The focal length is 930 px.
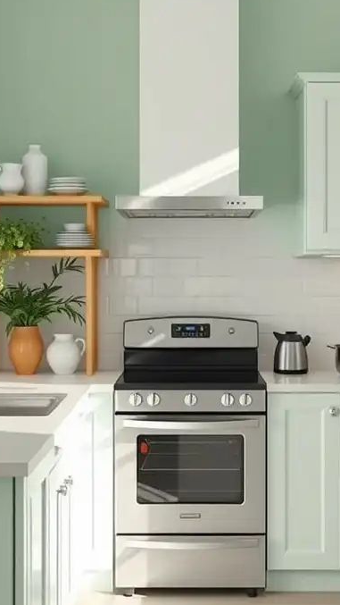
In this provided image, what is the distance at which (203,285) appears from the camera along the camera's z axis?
476cm

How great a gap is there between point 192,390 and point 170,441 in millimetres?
248

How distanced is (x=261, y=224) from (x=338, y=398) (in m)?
1.07

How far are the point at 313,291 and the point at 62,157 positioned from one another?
1.45m

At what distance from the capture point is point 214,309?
476cm

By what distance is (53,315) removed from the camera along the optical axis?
15.7 ft

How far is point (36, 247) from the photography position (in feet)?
14.7

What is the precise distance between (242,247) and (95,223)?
0.75m

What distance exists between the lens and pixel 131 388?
4119 mm

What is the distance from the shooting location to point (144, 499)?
13.6ft

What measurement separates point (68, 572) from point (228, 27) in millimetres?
2572

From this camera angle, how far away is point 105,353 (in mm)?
4781

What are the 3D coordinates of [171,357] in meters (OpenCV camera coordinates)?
(0.01, 0.27, 4.60)

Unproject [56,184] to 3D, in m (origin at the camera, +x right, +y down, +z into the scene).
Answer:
(-0.55, -0.57, 4.51)

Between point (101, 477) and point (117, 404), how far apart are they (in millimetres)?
338

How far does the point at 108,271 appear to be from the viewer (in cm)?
477

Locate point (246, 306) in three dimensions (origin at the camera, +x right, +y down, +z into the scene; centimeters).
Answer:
(39, 2, 476)

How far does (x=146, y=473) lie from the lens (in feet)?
13.6
